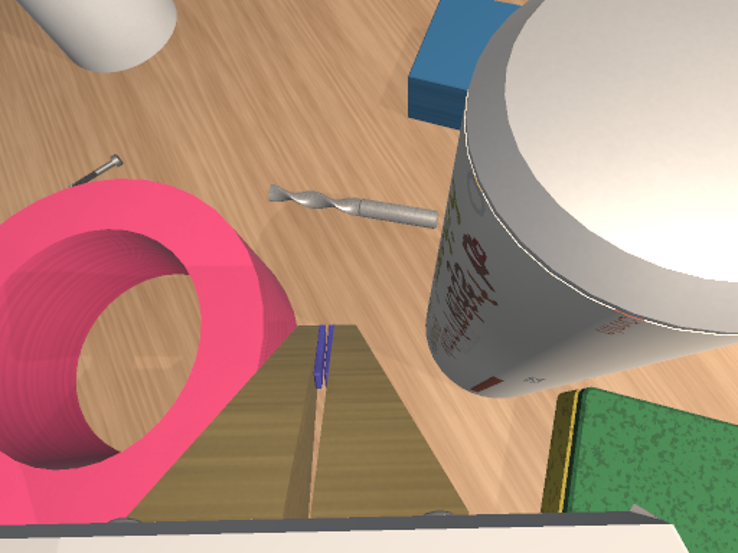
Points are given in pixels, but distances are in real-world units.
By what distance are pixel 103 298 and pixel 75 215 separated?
4.8cm

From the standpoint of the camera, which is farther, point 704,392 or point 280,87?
point 280,87

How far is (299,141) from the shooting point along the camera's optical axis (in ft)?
0.697

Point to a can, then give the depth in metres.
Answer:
(591, 196), 0.046 metres

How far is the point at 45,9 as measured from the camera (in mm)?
201

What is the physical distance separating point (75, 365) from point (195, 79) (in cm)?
15.2

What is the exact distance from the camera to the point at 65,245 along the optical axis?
0.153 m

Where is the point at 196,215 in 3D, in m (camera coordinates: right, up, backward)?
(-0.059, 0.021, -0.149)

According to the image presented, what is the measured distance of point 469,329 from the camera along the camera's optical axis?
0.307 feet

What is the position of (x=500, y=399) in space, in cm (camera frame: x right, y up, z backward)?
(5.1, -4.7, -16.7)

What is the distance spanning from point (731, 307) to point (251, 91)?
228 mm

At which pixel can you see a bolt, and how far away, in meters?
(100,170), 0.212 meters

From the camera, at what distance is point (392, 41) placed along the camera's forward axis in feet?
0.747

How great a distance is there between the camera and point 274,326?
0.147m

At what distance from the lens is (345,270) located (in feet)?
0.621

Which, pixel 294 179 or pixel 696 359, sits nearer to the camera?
pixel 696 359

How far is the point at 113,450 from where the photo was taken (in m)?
0.171

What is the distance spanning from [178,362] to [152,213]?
0.066 m
